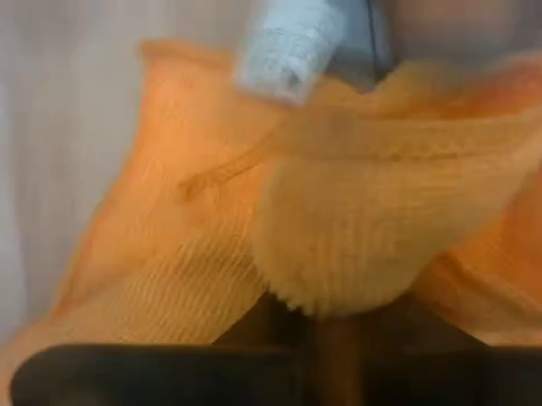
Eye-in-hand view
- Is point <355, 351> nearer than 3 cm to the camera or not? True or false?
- false
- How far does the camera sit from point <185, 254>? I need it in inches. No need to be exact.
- 5 in
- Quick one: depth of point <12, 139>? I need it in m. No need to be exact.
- 0.13 m
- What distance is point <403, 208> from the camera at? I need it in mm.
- 88 mm
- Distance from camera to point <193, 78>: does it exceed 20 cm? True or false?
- false
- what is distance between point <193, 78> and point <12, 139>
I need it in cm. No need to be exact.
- 6 cm
